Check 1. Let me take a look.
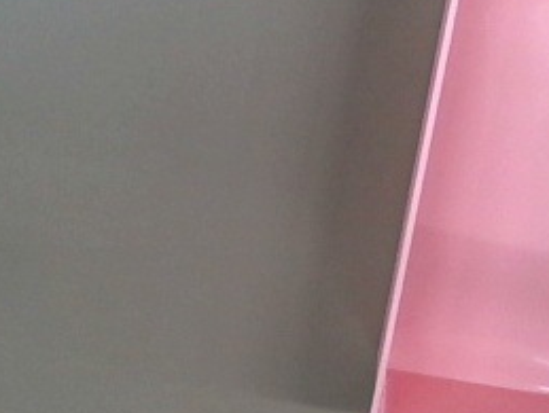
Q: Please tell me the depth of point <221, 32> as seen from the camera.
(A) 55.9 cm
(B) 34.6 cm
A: (A)
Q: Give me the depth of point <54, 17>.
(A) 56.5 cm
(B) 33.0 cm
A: (A)
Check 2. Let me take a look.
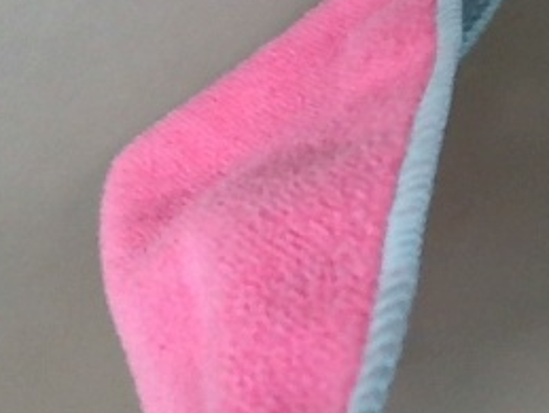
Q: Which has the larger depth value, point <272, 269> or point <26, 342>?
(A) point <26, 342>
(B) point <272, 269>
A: (A)
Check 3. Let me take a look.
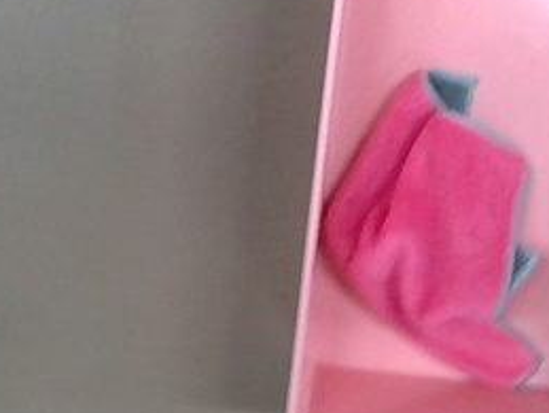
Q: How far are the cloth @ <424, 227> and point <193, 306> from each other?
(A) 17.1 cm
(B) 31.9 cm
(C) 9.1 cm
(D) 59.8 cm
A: (A)
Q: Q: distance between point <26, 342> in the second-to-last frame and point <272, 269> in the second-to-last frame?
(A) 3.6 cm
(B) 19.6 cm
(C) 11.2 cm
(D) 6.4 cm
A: (B)
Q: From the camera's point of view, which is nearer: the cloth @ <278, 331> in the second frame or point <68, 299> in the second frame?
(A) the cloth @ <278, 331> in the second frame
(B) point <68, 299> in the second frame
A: (A)
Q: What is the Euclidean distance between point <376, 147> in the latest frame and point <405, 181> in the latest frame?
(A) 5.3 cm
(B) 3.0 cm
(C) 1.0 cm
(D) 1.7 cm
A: (B)
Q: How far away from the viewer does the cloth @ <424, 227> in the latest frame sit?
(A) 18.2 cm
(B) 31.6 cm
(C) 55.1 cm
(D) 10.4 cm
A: (C)
